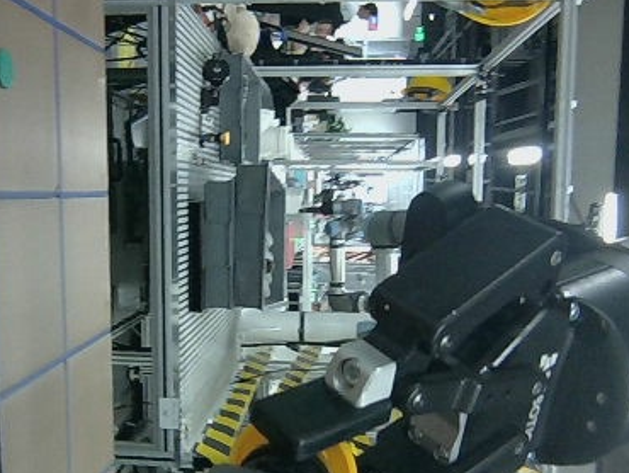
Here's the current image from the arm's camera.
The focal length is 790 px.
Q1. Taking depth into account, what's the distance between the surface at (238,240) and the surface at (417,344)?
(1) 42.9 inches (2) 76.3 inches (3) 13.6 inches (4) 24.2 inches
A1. 2

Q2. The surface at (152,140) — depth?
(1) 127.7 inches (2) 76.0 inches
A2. 2

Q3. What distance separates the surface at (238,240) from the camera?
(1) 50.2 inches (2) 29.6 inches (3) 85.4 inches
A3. 3

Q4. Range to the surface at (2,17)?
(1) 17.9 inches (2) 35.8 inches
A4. 2

